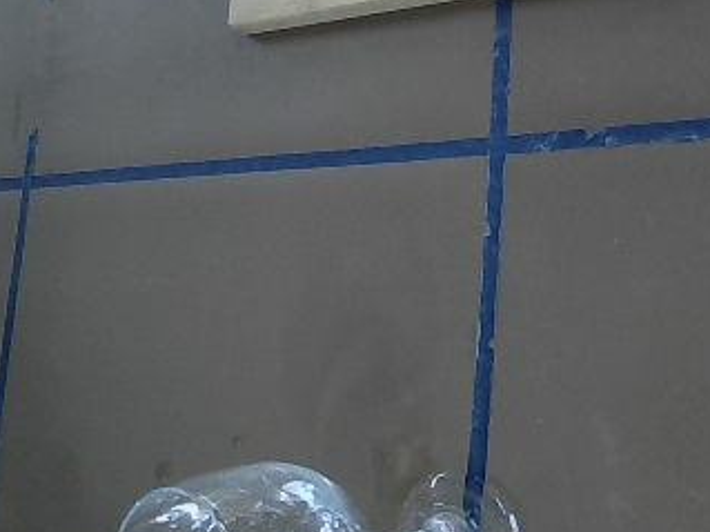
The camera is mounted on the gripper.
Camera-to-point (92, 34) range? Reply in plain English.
Roughly 75.1 centimeters.
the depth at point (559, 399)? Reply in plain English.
Maybe 49.9 centimeters.
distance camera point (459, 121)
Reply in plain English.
Maybe 55.3 centimeters.
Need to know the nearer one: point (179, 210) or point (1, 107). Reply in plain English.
Point (179, 210) is in front.
